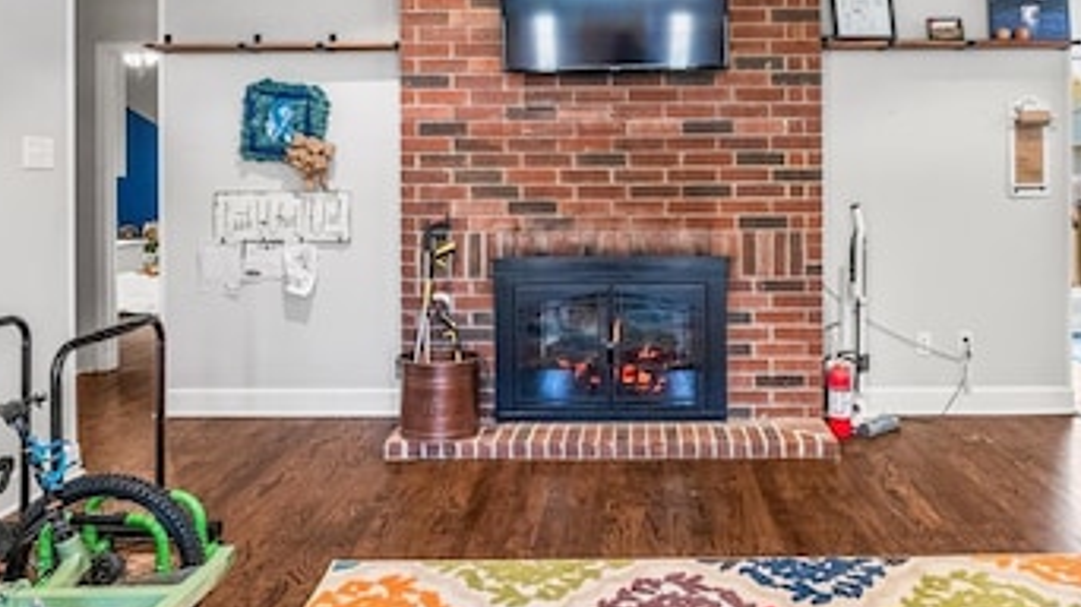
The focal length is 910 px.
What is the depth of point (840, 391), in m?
4.078
